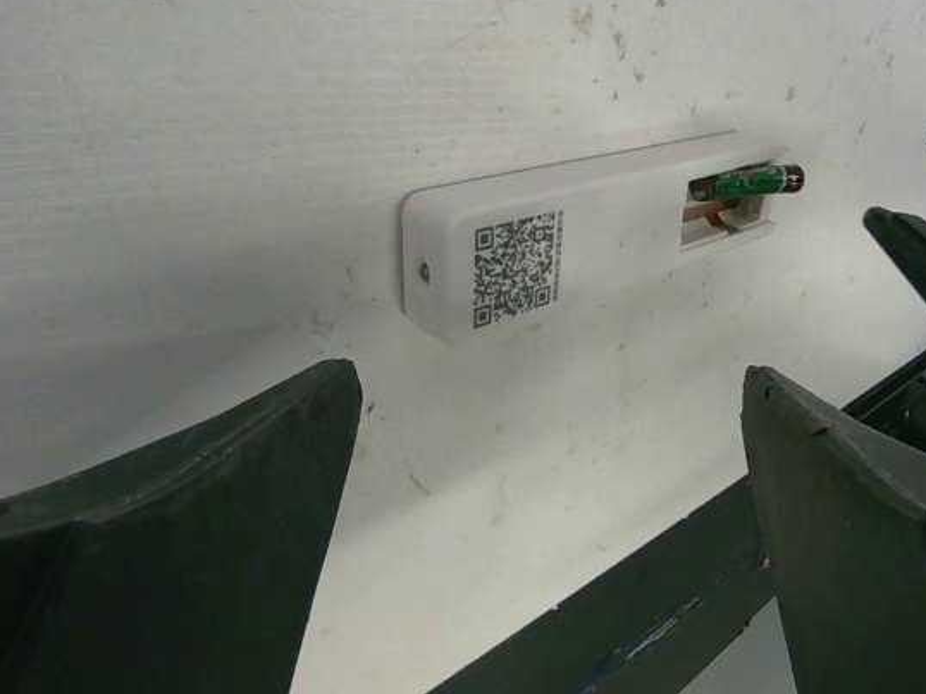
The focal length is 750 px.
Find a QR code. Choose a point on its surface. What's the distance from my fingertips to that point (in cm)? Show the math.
Where the fingertips would meet: pixel (548, 376), depth ~ 14.9 cm
QR code: pixel (520, 247), depth ~ 18.1 cm
Ahead = object depth - fingertip depth = 18.1 - 14.9 = 3.2 cm
Right of the fingertips ~ -0.8 cm
Down from the fingertips ~ -2.8 cm
Distance = sqrt(ahead**2 + right**2 + down**2) = sqrt(3.2**2 + (-0.8)**2 + (-2.8)**2) = 4.3 cm
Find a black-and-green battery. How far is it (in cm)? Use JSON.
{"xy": [763, 179], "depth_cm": 24.8}
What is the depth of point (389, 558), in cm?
21.5
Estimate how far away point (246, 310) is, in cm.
15.9
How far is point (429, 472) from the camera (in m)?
0.215
